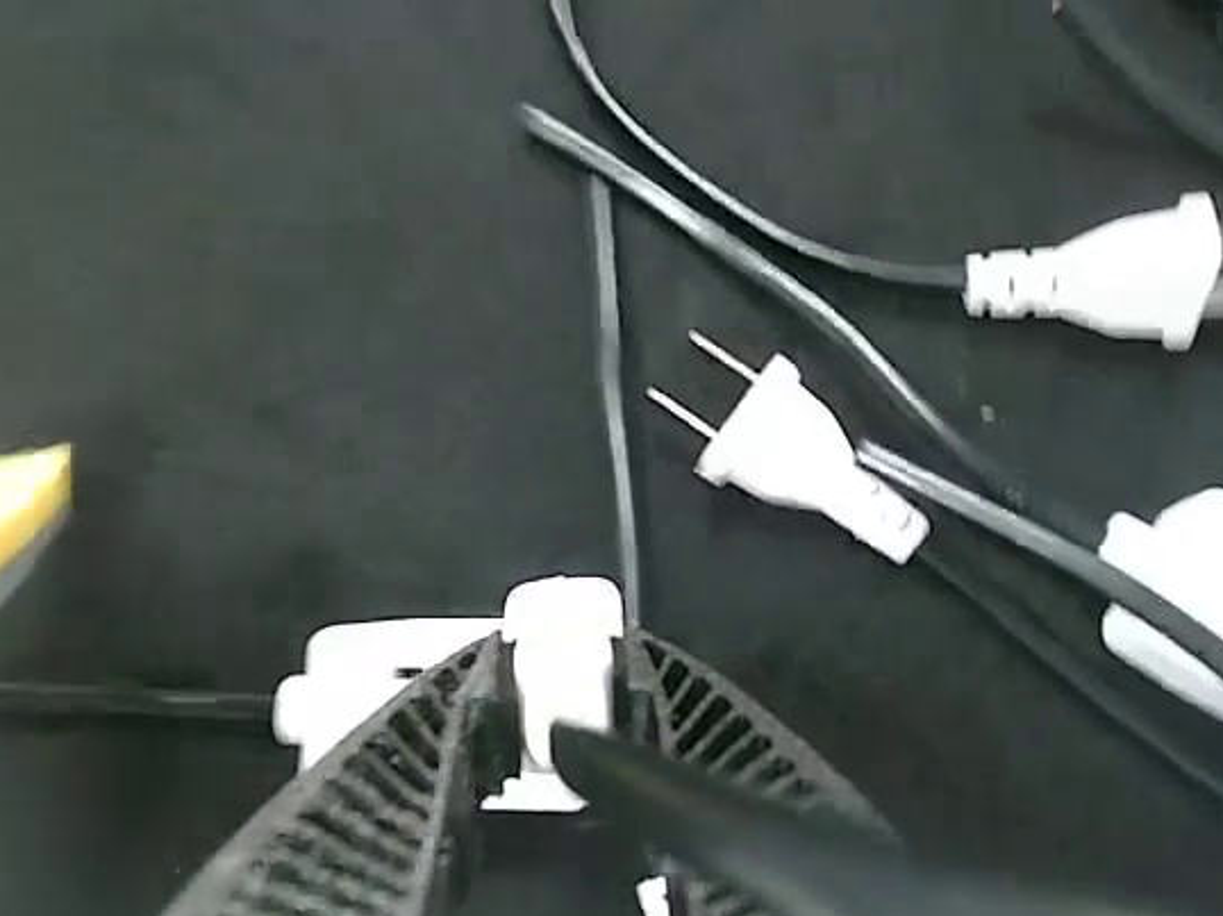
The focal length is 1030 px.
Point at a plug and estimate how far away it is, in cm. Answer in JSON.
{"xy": [1144, 273], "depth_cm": 17.4}
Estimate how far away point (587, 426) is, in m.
0.195
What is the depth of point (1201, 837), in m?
0.169
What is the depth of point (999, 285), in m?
0.182
